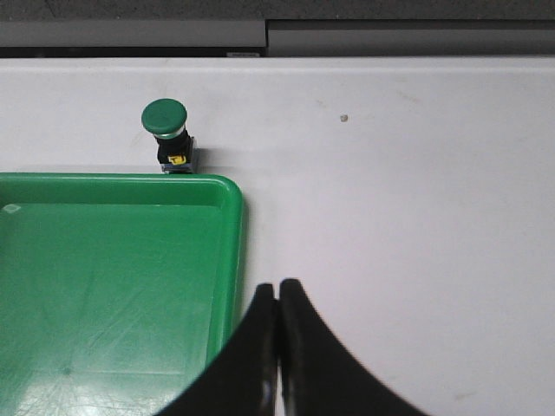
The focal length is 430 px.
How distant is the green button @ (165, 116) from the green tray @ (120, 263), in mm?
134 mm
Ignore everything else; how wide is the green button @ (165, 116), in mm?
37 mm
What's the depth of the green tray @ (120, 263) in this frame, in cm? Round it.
38 cm
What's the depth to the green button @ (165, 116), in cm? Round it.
36 cm
